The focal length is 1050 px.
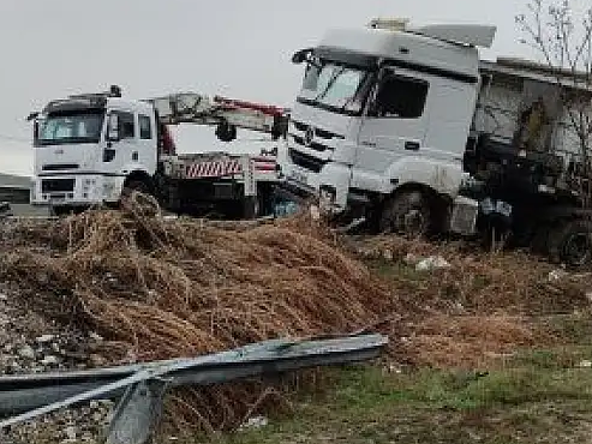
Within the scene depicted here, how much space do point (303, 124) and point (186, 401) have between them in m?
10.2

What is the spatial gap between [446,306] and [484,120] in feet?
20.2

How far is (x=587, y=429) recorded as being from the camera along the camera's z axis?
613cm

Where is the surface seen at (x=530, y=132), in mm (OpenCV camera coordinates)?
(3857, -1471, 17049)

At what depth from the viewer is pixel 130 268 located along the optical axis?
9.08m

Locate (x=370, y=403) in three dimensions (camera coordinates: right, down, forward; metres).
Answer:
(0.50, 1.21, 7.05)

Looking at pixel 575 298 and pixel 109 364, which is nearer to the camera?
pixel 109 364

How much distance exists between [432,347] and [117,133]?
1054cm

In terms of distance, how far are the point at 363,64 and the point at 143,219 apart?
6.22m

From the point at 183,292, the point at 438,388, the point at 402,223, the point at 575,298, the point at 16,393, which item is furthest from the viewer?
the point at 402,223

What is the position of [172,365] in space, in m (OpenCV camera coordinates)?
(-0.68, 0.80, 5.95)

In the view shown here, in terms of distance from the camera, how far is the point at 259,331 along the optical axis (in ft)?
27.7

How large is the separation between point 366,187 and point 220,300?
6784 millimetres

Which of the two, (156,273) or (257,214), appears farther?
(257,214)

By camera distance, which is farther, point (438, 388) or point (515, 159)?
point (515, 159)

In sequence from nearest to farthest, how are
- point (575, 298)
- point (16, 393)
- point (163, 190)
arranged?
point (16, 393), point (575, 298), point (163, 190)

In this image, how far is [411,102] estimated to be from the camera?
1545 centimetres

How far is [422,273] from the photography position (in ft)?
41.4

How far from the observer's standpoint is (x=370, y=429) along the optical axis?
631cm

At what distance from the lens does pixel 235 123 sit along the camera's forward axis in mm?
20944

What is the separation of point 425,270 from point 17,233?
4.88 m

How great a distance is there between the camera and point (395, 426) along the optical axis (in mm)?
6341

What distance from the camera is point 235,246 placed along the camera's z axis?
33.5 feet
